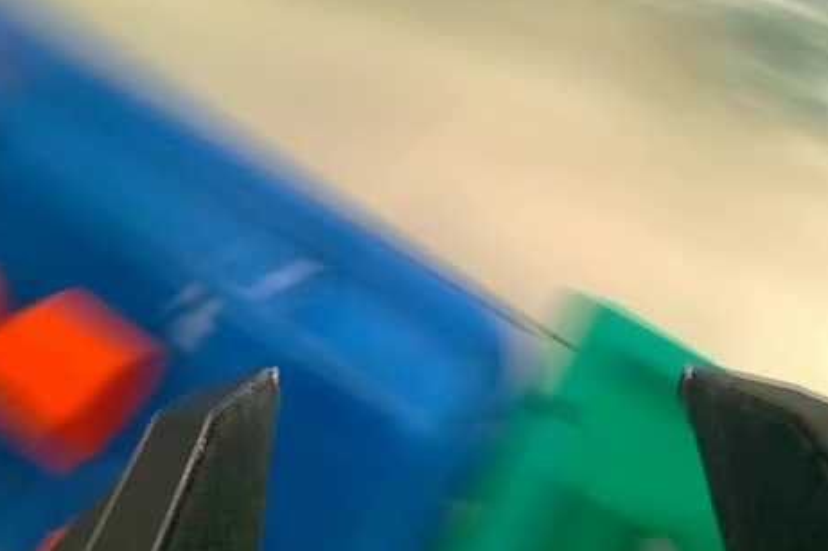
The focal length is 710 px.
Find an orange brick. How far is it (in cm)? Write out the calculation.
Location: (67, 372)
Edge pixels: (8, 437), (112, 312)
Apparent size = √((112 − 8)² + (437 − 312)²) = 163 px
Physical size ≈ 4.7 cm
Distance from the camera = focal length × physical size / apparent size = 710 × 4.7 / 163 = 20.5 cm
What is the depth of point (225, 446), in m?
0.077
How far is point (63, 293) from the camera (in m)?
0.218
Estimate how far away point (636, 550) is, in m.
0.197
